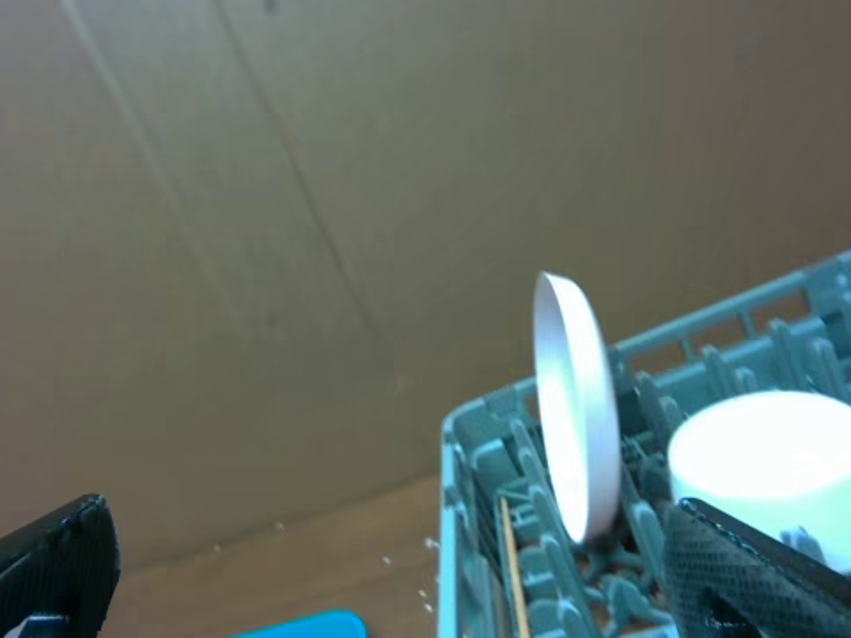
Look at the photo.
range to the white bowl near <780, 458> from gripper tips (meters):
0.278
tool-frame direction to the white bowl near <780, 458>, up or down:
down
